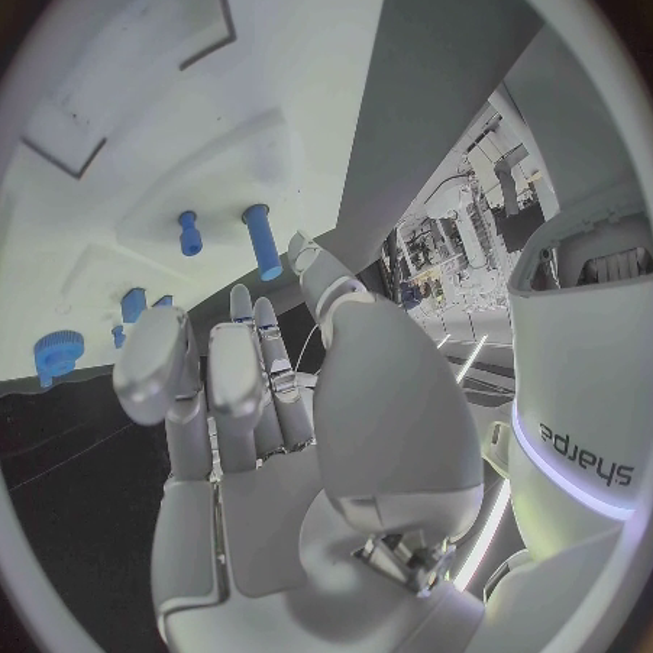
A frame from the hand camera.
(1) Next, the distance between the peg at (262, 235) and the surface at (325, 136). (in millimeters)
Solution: 69 mm.
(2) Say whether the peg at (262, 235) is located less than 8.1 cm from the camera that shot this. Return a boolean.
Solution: False
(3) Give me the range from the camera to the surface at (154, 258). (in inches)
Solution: 4 in.
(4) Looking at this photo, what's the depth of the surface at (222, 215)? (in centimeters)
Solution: 12 cm.
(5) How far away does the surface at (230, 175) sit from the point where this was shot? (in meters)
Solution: 0.09 m.
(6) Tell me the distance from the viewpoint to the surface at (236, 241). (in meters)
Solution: 0.16 m.
